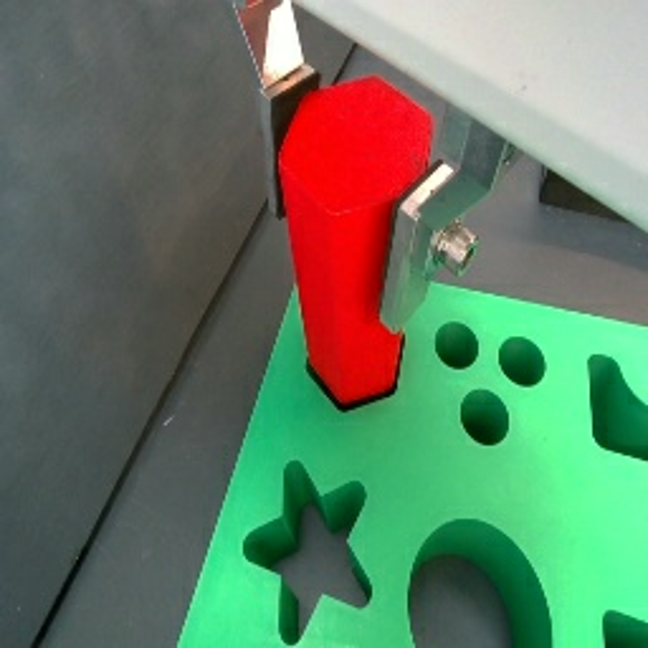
| the surface at column 363, row 213 distance from the surface at column 492, row 408 | 12.3cm |
| the surface at column 183, row 307 range from camera | 28.1cm |
| the surface at column 479, row 565–the surface at column 183, row 307 distance | 21.9cm |
| camera range to the surface at column 363, row 213 | 11.2cm |
| measured depth of the surface at column 479, row 565 | 19.9cm |
